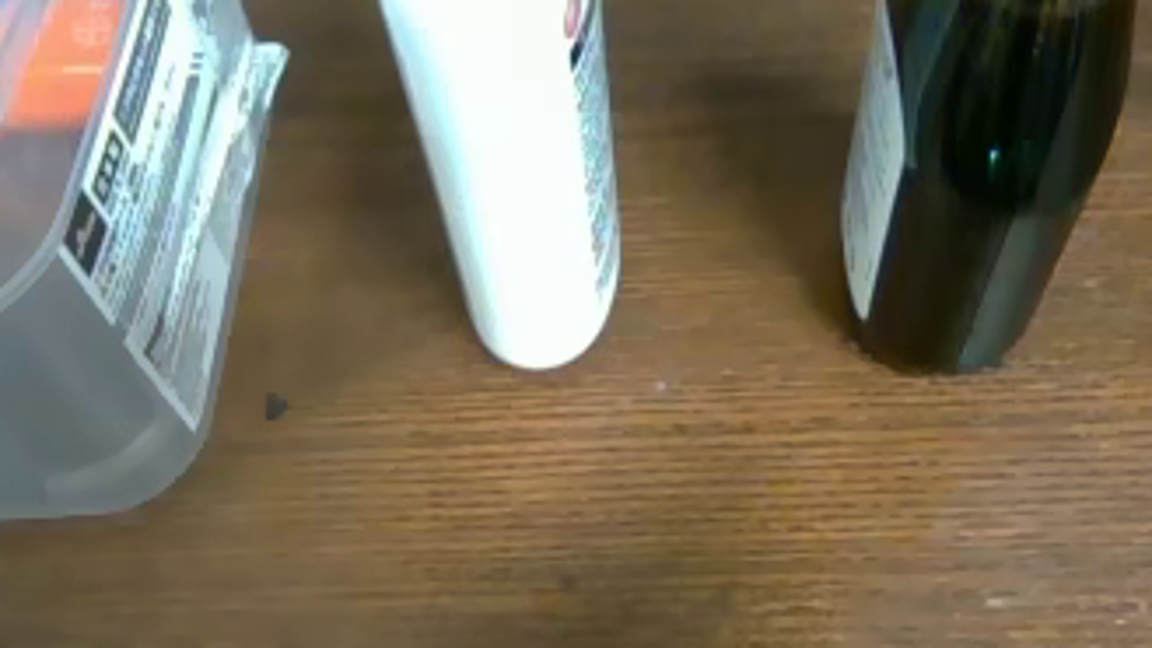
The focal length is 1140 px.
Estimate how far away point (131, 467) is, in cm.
19.4
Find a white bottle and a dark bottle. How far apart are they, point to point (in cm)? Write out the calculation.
White bottle: at (502, 64), depth: about 14.9 cm
Dark bottle: at (992, 148), depth: about 16.0 cm
Gap across the image: about 6.9 cm
Depth gap = 16.0 - 14.9 = 1.1 cm
Distance = sqrt(gap across the image^2 + depth gap^2) = sqrt(6.9^2 + 1.1^2) = 7.0 cm
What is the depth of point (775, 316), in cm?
22.0
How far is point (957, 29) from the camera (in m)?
0.152
